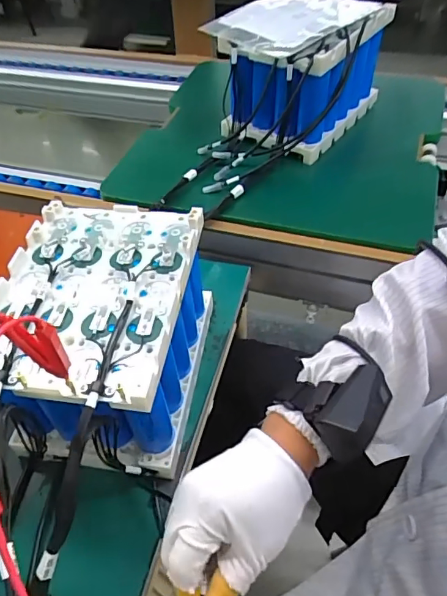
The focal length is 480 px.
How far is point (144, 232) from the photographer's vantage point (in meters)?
0.512

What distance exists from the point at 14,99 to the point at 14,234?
757mm

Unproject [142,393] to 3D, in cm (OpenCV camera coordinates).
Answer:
(-6.2, 7.3, 36.6)

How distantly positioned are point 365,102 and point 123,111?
565mm

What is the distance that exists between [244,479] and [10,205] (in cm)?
62.9

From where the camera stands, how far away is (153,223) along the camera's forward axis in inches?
20.59

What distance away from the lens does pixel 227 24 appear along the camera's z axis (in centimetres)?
75.9

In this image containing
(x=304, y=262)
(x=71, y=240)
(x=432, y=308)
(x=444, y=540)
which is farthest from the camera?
(x=304, y=262)

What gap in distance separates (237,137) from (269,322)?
435 millimetres

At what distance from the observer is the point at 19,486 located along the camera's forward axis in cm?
49.3

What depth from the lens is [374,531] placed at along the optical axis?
1.411ft

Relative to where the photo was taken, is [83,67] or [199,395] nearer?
[199,395]

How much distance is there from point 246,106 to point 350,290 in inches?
14.07

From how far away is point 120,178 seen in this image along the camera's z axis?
77.9 centimetres

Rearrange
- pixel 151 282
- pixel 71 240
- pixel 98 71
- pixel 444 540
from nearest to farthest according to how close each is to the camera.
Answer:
pixel 444 540, pixel 151 282, pixel 71 240, pixel 98 71

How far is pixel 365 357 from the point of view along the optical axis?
38.4 cm

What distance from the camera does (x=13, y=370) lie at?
0.397 m

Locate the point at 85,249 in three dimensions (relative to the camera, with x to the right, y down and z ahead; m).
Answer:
(-0.141, -0.049, 0.490)

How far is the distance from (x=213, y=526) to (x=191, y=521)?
14 mm

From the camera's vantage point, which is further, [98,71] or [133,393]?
[98,71]

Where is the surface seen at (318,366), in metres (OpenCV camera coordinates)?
(0.075, 0.054, 0.384)

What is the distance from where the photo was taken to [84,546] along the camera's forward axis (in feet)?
1.606

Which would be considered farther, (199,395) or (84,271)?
(199,395)
